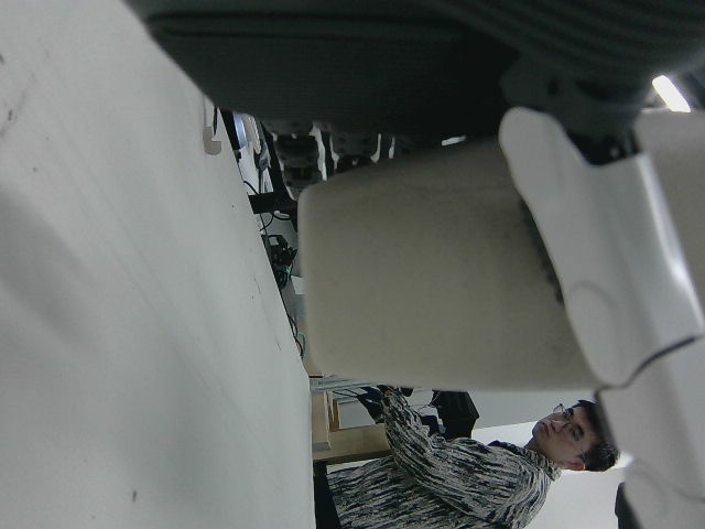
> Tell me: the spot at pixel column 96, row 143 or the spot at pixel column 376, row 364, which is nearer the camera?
The spot at pixel column 376, row 364
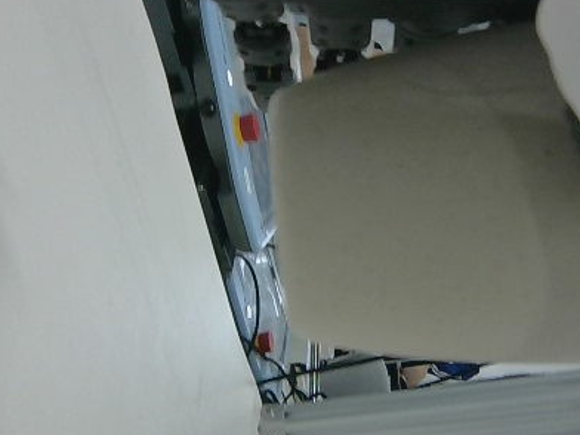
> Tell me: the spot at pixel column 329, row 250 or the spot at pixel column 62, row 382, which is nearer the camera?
The spot at pixel column 329, row 250
